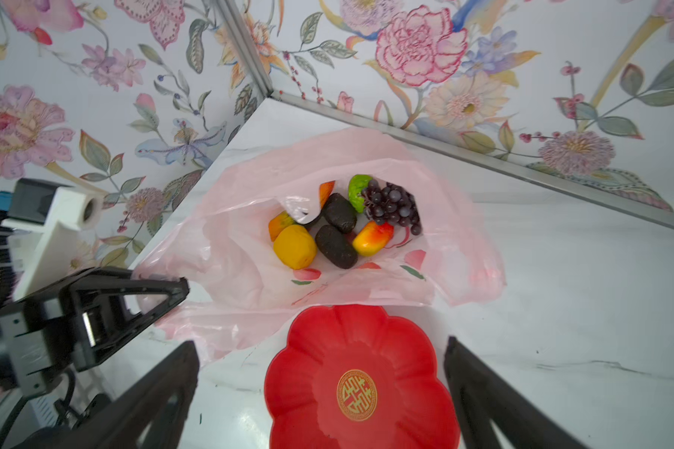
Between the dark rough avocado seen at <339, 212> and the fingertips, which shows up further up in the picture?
The dark rough avocado seen at <339, 212> is further up in the picture.

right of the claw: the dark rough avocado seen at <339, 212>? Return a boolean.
true

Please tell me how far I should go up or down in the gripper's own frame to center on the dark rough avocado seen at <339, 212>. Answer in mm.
Move 113mm down.

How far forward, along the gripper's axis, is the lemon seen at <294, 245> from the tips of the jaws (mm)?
Looks like 306mm.

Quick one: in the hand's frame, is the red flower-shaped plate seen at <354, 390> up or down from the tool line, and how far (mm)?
It's 302mm down.

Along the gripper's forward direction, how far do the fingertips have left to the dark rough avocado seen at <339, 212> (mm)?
About 351mm.

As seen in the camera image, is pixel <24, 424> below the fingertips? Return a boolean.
True.

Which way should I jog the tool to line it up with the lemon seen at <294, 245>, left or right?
The answer is left.

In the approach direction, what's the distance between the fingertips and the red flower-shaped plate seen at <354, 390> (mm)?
167mm forward.

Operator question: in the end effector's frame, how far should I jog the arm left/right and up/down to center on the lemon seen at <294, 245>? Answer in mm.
Shift 47mm left and 151mm down.

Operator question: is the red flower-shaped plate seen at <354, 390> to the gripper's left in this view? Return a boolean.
false

